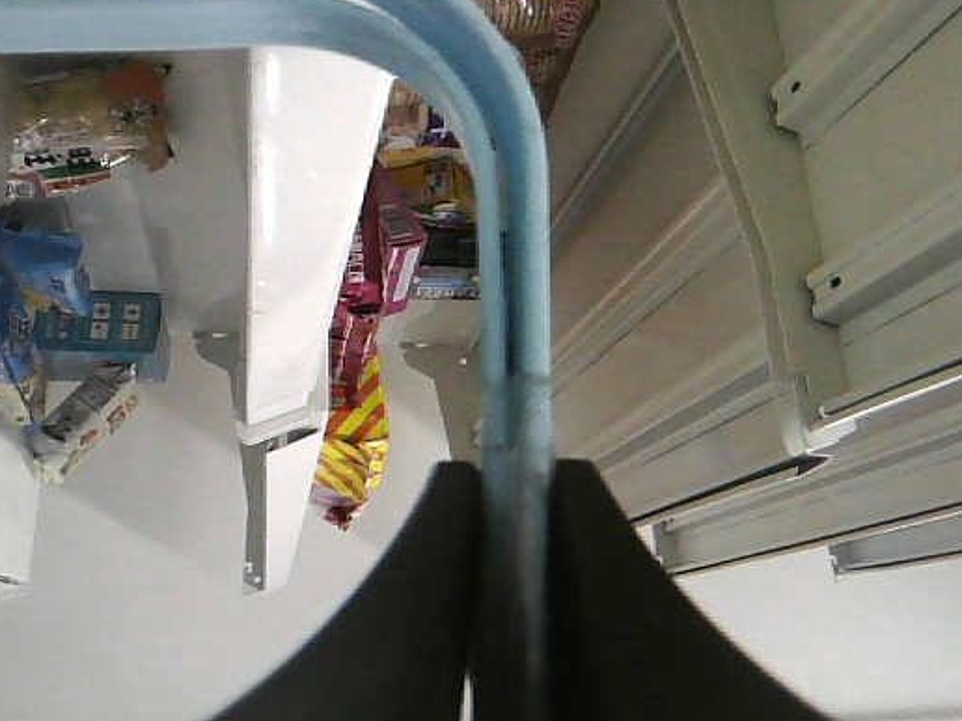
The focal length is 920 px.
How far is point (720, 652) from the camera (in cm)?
7.8
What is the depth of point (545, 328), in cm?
11.4
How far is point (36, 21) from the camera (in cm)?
12.0
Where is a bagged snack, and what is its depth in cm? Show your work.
Position in the image: (96, 410)
Opposite edges: (64, 401), (100, 438)
Size in the image = √((100 − 64)² + (438 − 401)²) = 52 px
Real size ≈ 6.6 cm
Depth = focal length × real size ÷ size in the image = 920 × 6.6 ÷ 52 = 116.8 cm
